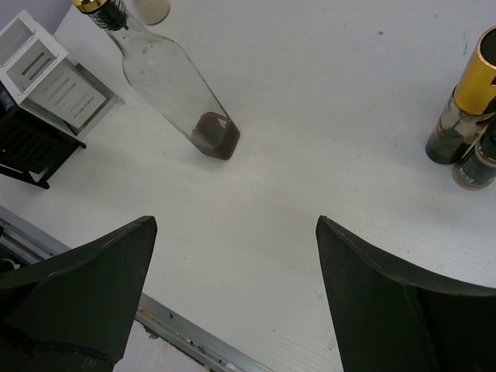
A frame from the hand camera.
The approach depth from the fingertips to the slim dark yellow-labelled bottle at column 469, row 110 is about 14.1 centimeters.
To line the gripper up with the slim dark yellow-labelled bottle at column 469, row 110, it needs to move 19.9 centimeters right.
